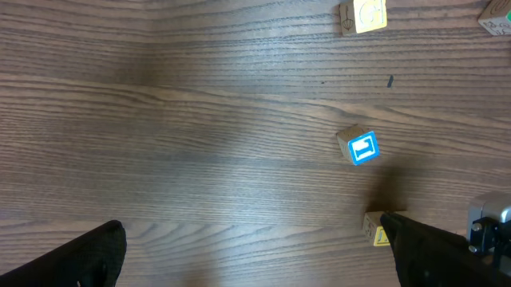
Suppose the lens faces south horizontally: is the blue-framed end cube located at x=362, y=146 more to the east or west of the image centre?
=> West.
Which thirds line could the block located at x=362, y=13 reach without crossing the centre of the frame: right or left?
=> Right.
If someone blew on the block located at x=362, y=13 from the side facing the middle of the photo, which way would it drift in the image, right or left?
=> Right.
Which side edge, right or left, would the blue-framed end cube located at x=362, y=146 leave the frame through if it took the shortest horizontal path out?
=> Right.
